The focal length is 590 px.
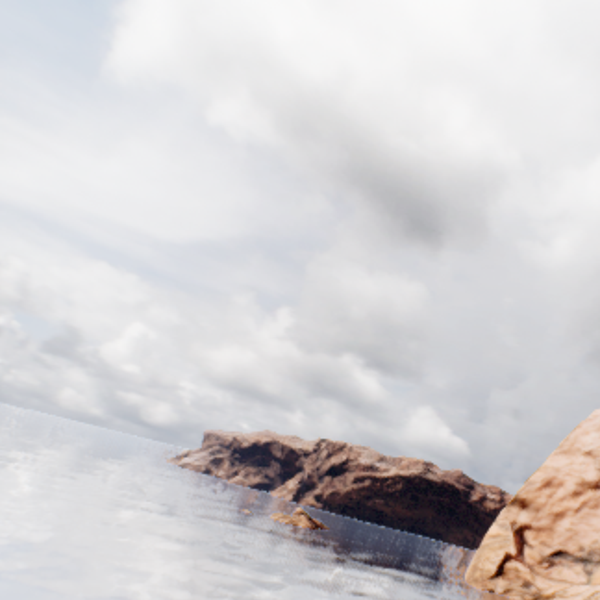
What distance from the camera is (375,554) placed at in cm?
6655

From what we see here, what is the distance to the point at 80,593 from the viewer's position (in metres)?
27.6

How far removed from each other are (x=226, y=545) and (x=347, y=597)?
14.7m

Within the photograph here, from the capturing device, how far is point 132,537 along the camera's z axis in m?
44.1

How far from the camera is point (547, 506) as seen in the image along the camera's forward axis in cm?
6807

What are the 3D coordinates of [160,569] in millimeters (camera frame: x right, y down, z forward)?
(-8280, 16537, 35708)

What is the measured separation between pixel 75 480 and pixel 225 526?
68.8ft

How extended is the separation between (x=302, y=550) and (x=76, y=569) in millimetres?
29367

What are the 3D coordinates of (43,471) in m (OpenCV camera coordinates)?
(-29.79, 21.24, 74.72)

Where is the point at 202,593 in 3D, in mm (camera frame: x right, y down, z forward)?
(-5266, 16371, 31952)

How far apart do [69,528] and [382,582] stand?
25.0 metres

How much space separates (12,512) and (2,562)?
14908 millimetres

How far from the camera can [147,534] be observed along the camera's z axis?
46.9 m

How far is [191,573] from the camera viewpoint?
36.5 m

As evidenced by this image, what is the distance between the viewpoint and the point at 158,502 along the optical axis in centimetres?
6910

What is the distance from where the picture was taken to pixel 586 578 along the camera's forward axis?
5966 centimetres

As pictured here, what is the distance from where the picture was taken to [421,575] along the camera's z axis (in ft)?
190
